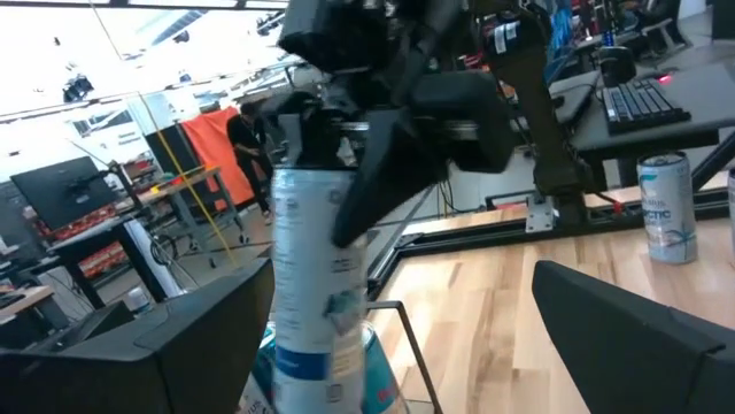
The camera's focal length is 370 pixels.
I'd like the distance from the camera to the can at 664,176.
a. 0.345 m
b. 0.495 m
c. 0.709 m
b
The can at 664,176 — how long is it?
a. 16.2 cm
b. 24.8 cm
a
